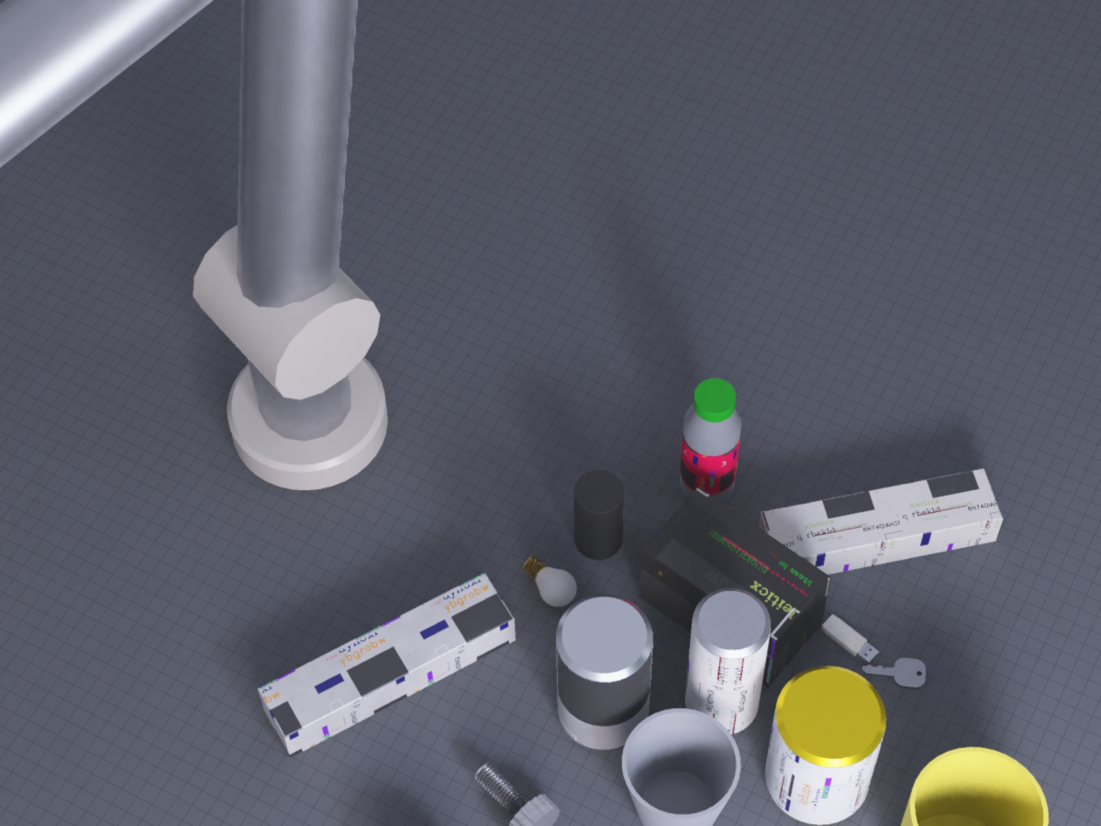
**Please verify whether the lens is less than 13 feet from the plug at column 850, row 639.**
yep

**Checking: how far is the can at column 824, row 744 from the box at column 387, row 664?**
1.1 feet

**how far away is the box at column 387, row 664 from the camera in this shot**
5.2 feet

**Find which of pixel column 375, row 256 and pixel column 974, row 819 lies farther from the camera.**
pixel column 375, row 256

**How far from pixel column 974, row 819 is the plug at column 850, row 639?**
0.5 feet

